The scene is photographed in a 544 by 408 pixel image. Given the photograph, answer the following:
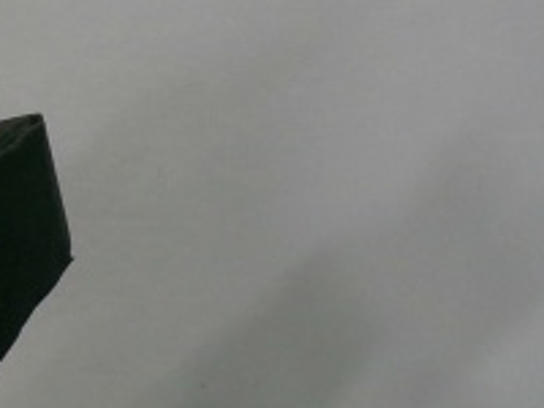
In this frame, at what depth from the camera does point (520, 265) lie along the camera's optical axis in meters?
0.15

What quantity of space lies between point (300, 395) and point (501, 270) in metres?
0.06

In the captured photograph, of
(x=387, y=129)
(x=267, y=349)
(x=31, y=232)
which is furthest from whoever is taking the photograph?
(x=387, y=129)

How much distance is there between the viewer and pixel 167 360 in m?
0.15

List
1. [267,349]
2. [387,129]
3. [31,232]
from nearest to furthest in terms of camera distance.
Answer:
[31,232]
[267,349]
[387,129]

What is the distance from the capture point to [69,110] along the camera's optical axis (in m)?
0.18

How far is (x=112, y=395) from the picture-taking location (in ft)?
0.48

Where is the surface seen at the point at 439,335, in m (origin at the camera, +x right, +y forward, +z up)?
(0.041, 0.143, -0.033)

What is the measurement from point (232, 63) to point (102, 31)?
0.04 metres

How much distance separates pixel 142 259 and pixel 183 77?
0.189 ft

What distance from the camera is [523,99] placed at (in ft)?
0.55

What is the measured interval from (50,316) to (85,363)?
0.02m

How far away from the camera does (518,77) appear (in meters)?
0.17

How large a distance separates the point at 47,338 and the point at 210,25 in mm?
103

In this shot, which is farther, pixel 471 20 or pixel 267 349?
pixel 471 20

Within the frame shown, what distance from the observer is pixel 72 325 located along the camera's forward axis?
15.4 cm

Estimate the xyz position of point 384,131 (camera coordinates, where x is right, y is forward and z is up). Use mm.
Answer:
(33, 167, 21)

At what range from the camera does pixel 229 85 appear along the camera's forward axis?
178 mm

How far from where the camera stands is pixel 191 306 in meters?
0.15

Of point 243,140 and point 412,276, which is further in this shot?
point 243,140

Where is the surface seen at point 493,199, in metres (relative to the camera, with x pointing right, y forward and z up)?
(0.060, 0.156, 0.001)

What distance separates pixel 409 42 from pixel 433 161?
0.04 metres
